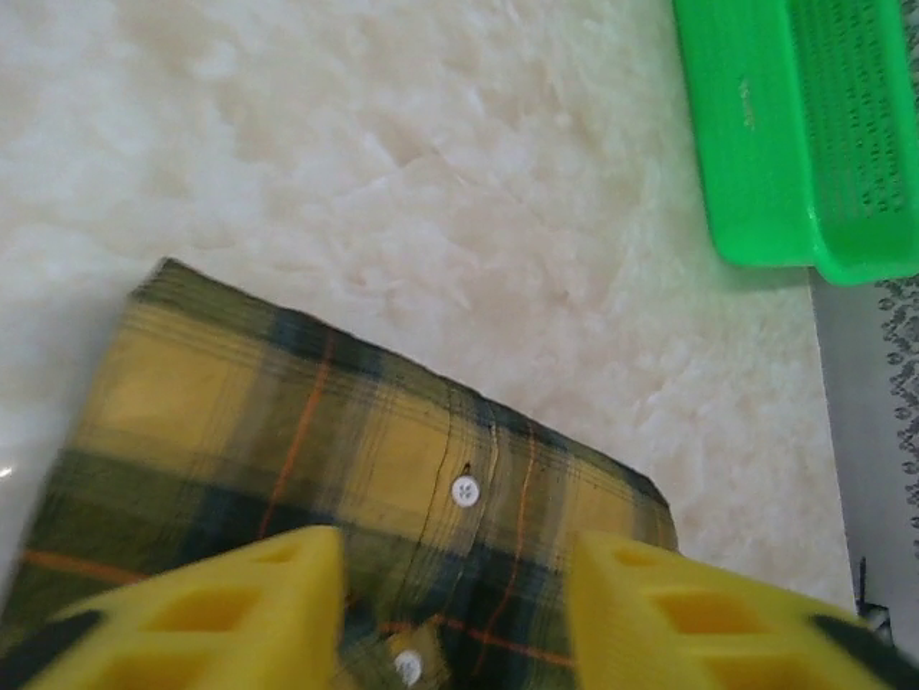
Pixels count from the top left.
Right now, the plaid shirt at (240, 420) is 144 millimetres from the gripper tips.
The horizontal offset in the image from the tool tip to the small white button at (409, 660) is 18 millimetres to the left.
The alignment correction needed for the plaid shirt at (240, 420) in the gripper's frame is 81 millimetres to the left and 46 millimetres down.
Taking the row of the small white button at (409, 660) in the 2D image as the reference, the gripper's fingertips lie above it.
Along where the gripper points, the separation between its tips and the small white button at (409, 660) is 81 millimetres.
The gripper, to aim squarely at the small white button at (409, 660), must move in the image down.
